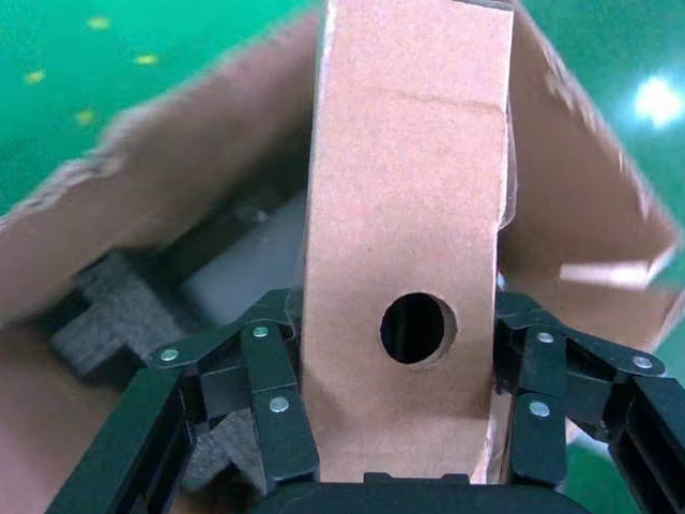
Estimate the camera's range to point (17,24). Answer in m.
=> 0.444m
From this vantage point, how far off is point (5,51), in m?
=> 0.442m
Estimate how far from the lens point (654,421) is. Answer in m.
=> 0.090m
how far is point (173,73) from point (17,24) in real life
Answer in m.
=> 0.142m
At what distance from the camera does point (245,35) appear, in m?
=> 0.467m
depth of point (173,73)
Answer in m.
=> 0.460m
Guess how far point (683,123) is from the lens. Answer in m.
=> 0.533m
